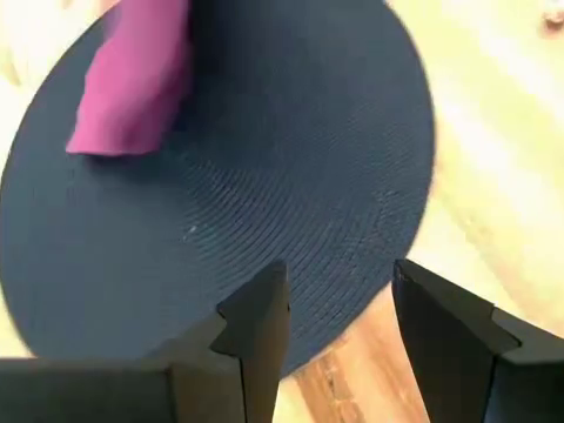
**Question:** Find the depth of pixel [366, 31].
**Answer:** Approximately 11.1 in.

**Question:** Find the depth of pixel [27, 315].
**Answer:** Approximately 12.6 in.

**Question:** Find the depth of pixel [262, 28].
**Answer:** Approximately 12.5 in.

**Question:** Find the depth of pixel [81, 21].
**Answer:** Approximately 16.0 in.

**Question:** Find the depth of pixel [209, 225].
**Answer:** Approximately 11.1 in.

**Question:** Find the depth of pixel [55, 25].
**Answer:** Approximately 16.6 in.

